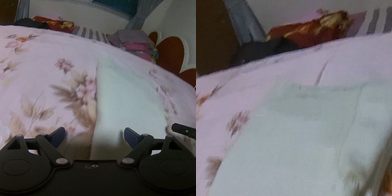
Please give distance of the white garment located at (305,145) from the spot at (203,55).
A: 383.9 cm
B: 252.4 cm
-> B
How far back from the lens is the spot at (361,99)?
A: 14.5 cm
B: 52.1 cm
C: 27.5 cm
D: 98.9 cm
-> C
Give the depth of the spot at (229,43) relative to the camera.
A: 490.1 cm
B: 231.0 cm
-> B
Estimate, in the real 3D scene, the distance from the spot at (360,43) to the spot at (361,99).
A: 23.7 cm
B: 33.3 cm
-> A
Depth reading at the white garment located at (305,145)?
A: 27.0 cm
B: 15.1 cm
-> A
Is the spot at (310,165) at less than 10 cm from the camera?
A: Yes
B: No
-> B
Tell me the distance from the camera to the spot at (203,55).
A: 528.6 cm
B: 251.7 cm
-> B
